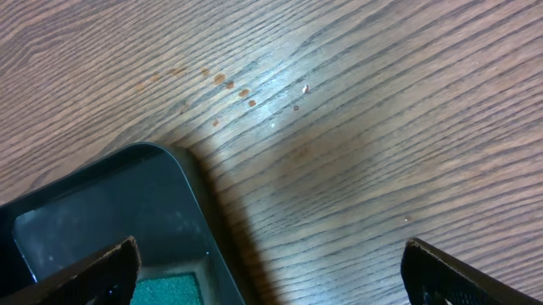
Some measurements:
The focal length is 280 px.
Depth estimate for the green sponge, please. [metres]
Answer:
Roughly 0.184 meters.
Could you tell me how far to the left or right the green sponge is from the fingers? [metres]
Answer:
Just about 0.066 meters left.
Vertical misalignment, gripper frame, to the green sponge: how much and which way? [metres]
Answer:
Around 0.091 meters down, I think.
